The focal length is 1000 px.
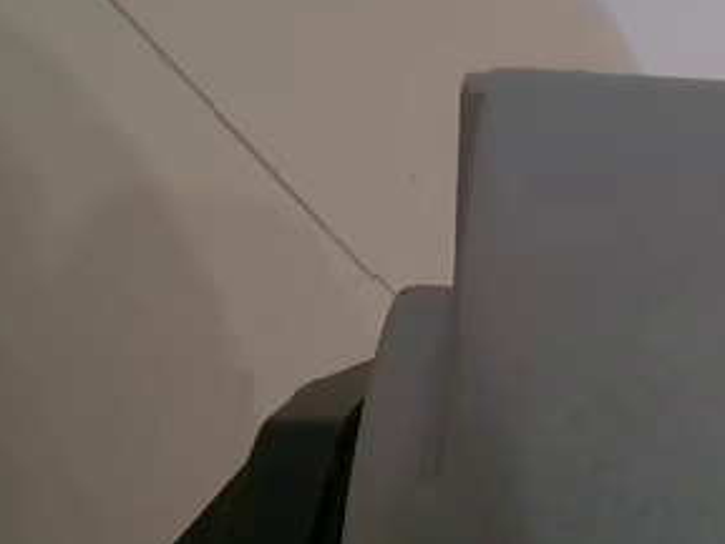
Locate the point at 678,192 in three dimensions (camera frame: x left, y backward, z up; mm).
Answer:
(-24, -72, 6)

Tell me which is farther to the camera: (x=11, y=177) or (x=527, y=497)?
(x=11, y=177)

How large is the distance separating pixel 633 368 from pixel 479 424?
0.011 meters

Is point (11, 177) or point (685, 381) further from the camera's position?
point (11, 177)

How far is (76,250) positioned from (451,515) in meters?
0.132

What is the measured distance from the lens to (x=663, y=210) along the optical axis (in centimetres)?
7.1

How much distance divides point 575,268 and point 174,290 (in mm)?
136

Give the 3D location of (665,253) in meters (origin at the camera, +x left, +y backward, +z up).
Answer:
(-0.021, -0.068, 0.001)

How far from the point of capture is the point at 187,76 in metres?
0.236

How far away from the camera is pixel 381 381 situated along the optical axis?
0.073m

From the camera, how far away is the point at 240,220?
0.225 metres

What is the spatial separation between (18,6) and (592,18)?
1.587 feet

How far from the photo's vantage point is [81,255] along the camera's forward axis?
18.1 centimetres

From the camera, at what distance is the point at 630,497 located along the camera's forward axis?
59mm

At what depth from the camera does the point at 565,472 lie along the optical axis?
6.1 cm

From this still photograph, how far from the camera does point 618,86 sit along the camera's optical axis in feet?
0.271

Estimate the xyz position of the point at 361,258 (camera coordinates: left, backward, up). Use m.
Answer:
(0.000, -0.259, 0.003)

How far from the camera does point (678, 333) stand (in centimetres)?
6.4

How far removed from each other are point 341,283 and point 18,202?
87mm

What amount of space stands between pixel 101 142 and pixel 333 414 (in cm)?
13.4
